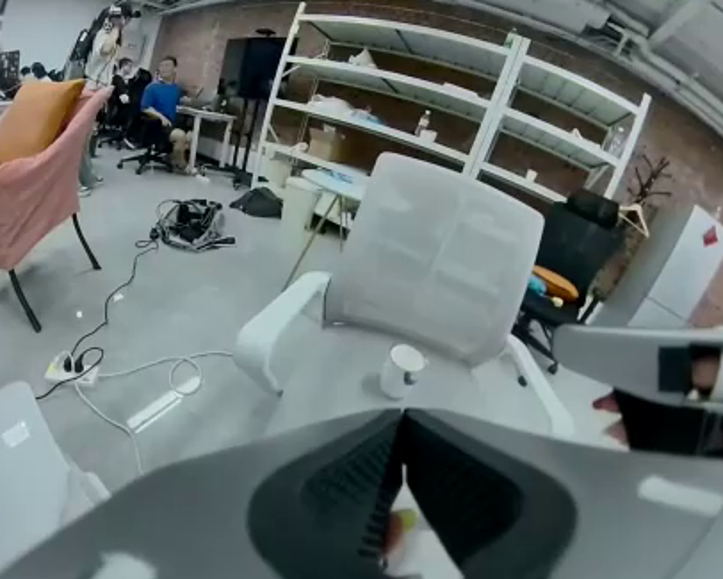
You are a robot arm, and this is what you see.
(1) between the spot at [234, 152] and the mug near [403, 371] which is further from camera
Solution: The spot at [234, 152] is more distant.
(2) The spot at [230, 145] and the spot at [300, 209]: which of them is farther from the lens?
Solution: The spot at [230, 145] is the more distant one.
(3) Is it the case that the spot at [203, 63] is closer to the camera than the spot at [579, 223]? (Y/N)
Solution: N
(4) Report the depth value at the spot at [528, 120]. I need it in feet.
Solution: The camera is 4.6 ft from the spot at [528, 120].
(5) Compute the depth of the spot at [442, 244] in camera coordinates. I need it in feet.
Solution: It's roughly 1.9 ft from the lens.
